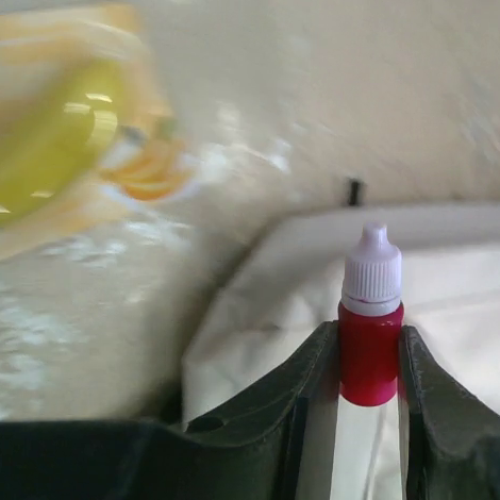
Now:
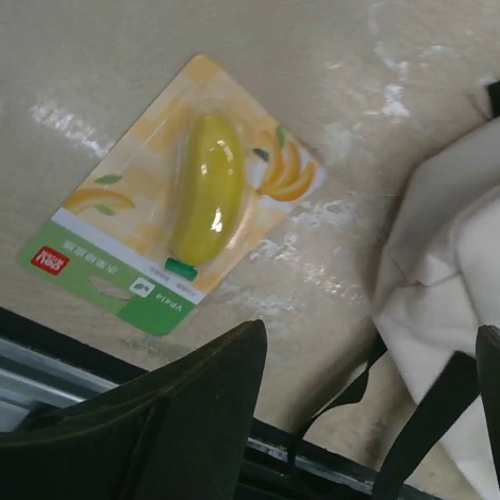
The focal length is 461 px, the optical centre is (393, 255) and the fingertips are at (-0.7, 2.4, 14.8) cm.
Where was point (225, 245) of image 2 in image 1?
[23, 219]
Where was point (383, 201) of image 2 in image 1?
[230, 245]
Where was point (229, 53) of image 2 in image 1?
[159, 20]
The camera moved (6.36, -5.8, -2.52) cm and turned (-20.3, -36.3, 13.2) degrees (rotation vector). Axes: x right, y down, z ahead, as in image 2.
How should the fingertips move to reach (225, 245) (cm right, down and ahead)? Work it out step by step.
In image 1: (23, 219)
Lens distortion: small
Corrected for the turn = (23, 219) rotated by (20.3, 36.3, -13.2) degrees = (348, 111)
Parallax in y = 111 - 245 = -134 px
Pixels from centre = 111 - 255 = -144 px
Depth = (focal length * move down - pixels from centre * move ahead) / parallax = (461 * (-5.8) - (-144) * (-2.52)) / (-134) = (-2673.8 - 362.88) / (-134) = -3036.68 / (-134) = 22.7 cm
Right of the camera = (x - centre x) * depth / focal length = (225 - 393) * 22.7 / 461 = -8.3 cm
Down from the camera = (y - centre y) * depth / focal length = (245 - 255) * 22.7 / 461 = -0.5 cm
From the fingertips = (right, down, depth) - fingertips = (-8.3, -0.5, 22.7) - (-0.7, 2.4, 14.8) = (-7.6, -2.9, 7.9) cm
Between the fingers? no
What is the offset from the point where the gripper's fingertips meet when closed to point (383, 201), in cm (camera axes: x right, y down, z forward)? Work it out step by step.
In image 1: (230, 245)
Lens distortion: small
Corrected for the turn = (230, 245) rotated by (20.3, 36.3, -13.2) degrees = (514, 75)
Parallax in x = 514 - 383 = 131 px
Pixels from centre = 514 - 393 = 121 px
Depth = (focal length * move right - pixels from centre * move ahead) / parallax = (461 * 6.36 - 121 * (-2.52)) / 131 = (2931.96 - (-304.92)) / 131 = 3236.88 / 131 = 24.7 cm
Right of the camera = (x - centre x) * depth / focal length = (383 - 393) * 24.7 / 461 = -0.5 cm
Down from the camera = (y - centre y) * depth / focal length = (201 - 255) * 24.7 / 461 = -2.9 cm
From the fingertips = (right, down, depth) - fingertips = (-0.5, -2.9, 24.7) - (-0.7, 2.4, 14.8) = (0.2, -5.3, 9.9) cm
Between the fingers? no
